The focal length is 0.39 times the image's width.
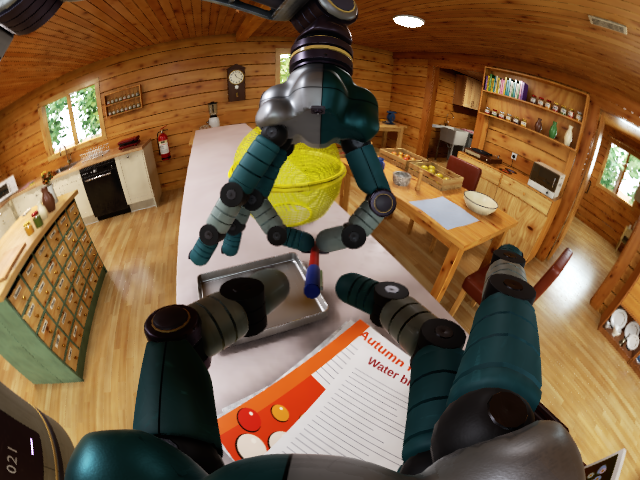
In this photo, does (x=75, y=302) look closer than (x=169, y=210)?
Yes

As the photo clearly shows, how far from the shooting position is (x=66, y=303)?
110.2 centimetres

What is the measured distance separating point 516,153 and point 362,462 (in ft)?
11.72

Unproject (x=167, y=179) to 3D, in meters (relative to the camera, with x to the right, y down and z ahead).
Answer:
(-2.424, -0.961, 3.391)

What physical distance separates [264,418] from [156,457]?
24.9 cm

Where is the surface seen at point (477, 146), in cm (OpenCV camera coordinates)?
(220.8, -131.1, 285.9)

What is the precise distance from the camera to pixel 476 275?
1.41 m

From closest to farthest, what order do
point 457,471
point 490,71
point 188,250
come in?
1. point 457,471
2. point 188,250
3. point 490,71

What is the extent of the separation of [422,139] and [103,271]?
4835mm

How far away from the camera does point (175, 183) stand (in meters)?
3.49

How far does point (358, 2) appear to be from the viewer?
1.41 meters

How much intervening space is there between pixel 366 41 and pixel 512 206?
3199 millimetres

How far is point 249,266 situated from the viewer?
46.8 centimetres

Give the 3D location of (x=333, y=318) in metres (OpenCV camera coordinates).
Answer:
(0.022, 0.127, 0.392)

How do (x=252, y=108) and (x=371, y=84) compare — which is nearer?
(x=252, y=108)

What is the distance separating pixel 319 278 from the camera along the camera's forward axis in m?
0.21

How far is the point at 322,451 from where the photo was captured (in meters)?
0.20

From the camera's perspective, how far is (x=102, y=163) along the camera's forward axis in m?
2.30

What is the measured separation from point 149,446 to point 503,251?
8.22 inches

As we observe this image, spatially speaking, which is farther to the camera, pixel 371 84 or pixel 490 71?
pixel 371 84

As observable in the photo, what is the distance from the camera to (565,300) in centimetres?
173.7

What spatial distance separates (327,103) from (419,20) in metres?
2.50

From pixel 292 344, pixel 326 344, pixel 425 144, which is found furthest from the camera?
pixel 425 144
